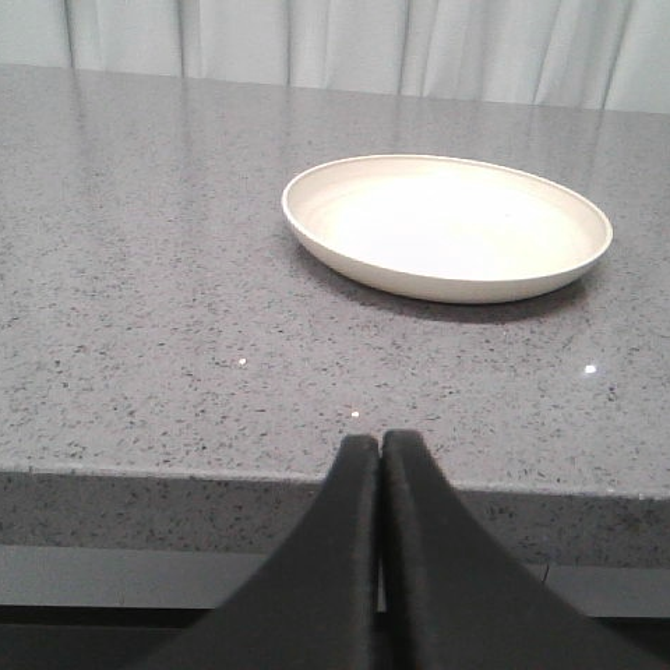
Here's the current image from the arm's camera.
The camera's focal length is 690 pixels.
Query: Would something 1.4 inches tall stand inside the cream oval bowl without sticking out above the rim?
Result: no
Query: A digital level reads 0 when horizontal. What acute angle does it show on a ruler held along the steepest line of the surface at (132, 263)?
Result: 0 deg
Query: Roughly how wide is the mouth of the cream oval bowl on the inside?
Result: 7.5 inches
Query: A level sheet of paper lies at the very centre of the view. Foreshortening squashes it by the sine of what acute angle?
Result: 32 deg
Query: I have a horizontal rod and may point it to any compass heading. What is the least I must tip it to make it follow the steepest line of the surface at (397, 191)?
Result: 15 deg
